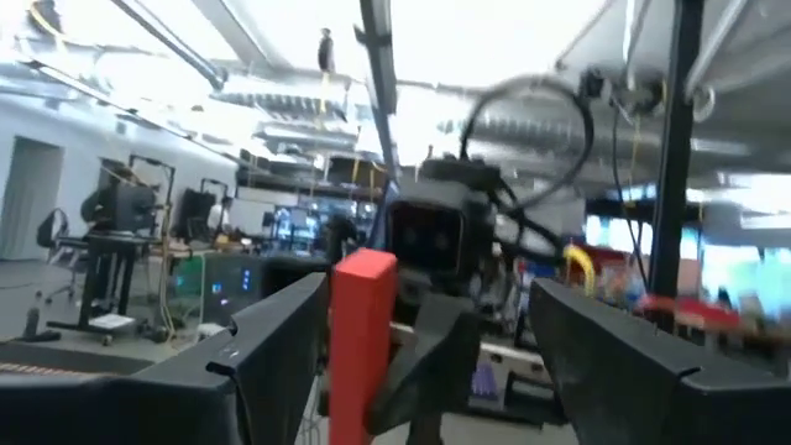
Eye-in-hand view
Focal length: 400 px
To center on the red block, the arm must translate left.
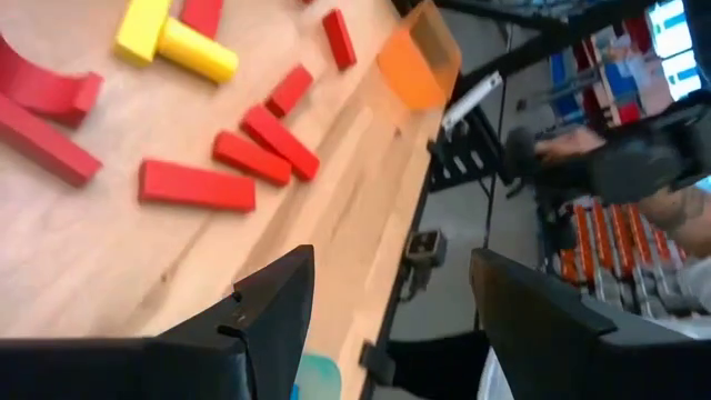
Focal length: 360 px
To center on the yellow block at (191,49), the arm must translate left.
